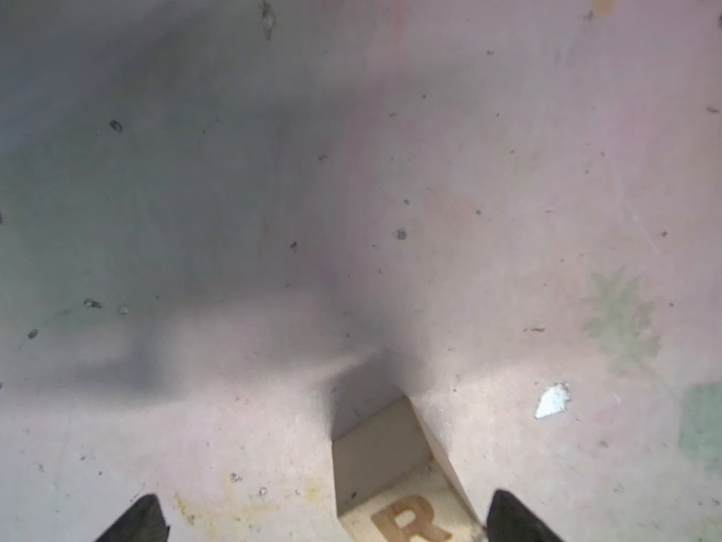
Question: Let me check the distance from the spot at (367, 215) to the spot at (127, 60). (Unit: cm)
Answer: approx. 6.9cm

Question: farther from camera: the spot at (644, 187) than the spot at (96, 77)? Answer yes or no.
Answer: yes

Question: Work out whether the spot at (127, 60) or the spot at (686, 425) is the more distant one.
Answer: the spot at (686, 425)

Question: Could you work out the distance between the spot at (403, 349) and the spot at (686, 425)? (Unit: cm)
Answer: approx. 9.6cm

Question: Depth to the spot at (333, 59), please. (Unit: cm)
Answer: approx. 9.2cm

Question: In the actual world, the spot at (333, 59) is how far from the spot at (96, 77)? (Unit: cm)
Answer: approx. 5.8cm

